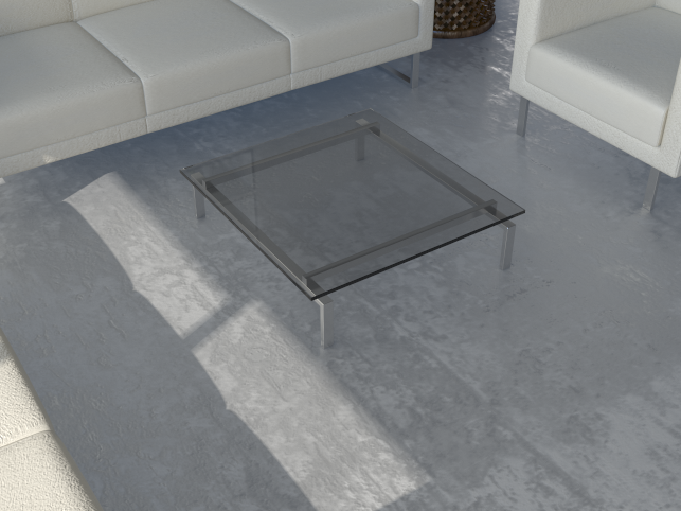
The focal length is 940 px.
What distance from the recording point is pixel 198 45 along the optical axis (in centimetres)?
322

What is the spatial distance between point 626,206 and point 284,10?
4.62 feet

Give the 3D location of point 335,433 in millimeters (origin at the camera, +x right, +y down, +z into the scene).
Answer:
(-13, 430, 2278)

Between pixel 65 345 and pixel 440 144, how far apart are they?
5.12 feet

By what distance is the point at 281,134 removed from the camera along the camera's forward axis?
349cm

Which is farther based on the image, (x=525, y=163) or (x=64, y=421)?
(x=525, y=163)

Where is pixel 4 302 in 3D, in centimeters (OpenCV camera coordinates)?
(-97, 14, 268)

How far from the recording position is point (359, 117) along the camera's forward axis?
3.19 m

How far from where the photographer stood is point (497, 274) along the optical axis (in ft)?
9.17

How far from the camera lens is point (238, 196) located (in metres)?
2.79

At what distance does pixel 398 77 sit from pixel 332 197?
1223 millimetres

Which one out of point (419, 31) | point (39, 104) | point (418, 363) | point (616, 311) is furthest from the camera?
point (419, 31)

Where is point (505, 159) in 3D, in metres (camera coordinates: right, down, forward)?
(0.58, -0.34, 3.33)

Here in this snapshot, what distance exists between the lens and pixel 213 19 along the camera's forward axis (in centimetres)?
340

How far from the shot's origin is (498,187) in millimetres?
3182

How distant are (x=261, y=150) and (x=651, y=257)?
125 cm

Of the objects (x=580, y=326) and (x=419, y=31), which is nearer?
(x=580, y=326)

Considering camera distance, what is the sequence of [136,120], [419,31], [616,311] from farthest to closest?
[419,31] > [136,120] > [616,311]

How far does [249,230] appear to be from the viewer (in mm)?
2641

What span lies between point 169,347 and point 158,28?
135 centimetres

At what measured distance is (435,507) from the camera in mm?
2101

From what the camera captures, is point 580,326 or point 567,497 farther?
point 580,326

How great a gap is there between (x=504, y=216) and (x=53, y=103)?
1.43 metres
